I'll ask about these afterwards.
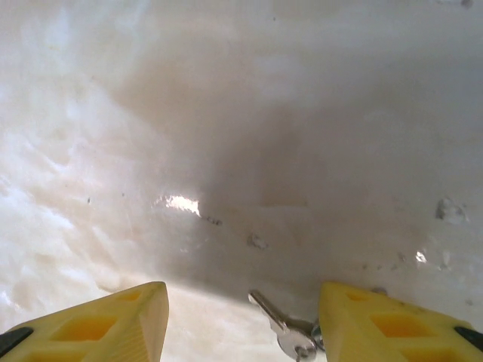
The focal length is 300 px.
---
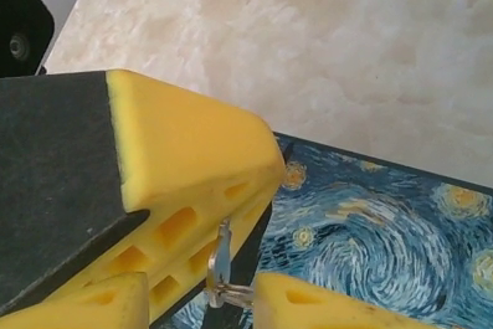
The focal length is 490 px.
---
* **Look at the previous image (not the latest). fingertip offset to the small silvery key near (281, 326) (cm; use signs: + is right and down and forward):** [+1.3, +1.6, +0.1]
